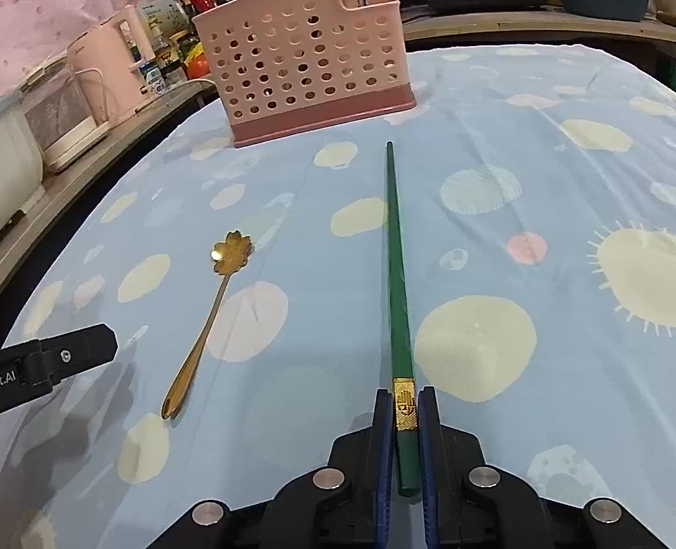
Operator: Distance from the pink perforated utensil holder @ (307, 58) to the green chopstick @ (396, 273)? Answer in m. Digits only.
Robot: 0.246
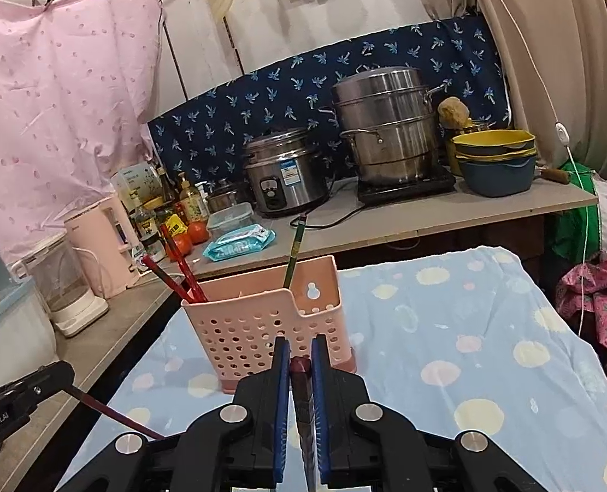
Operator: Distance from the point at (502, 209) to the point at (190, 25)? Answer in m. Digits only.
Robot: 1.410
